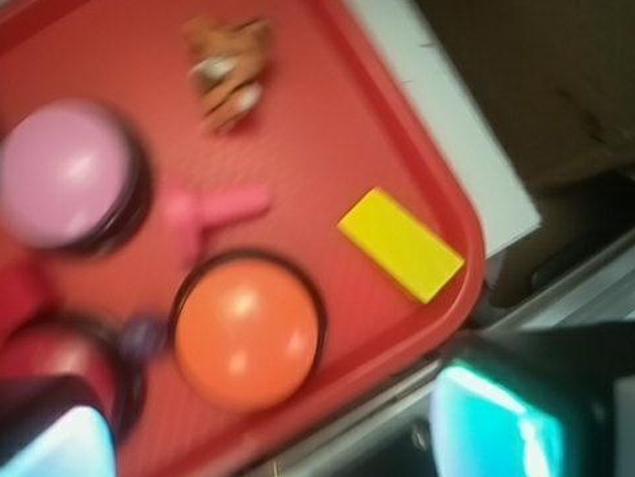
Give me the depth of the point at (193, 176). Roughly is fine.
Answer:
256mm
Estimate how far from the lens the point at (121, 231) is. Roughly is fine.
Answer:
242mm
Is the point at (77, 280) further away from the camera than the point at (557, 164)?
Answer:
no
